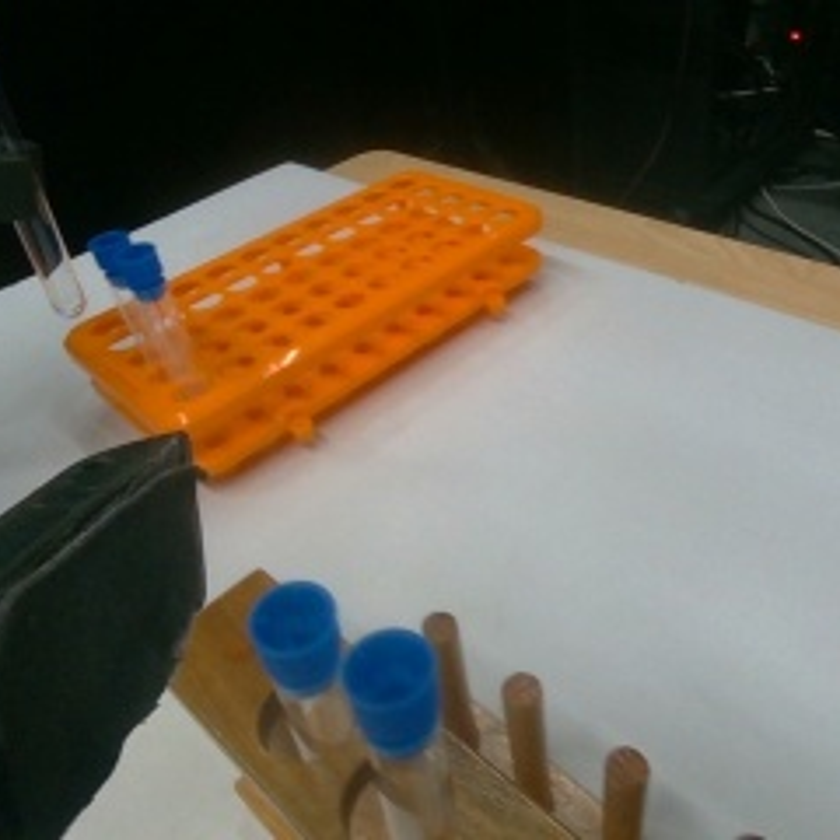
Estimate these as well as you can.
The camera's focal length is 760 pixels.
In the real world, how wide is the blue cap @ (393, 663)?
1.4 centimetres

Measure the blue cap @ (393, 663) for me, longest side.
2.1 centimetres

I need the actual distance from the blue cap @ (393, 663) to the wooden stand @ (309, 803), not the on-screen one.
4.4 centimetres

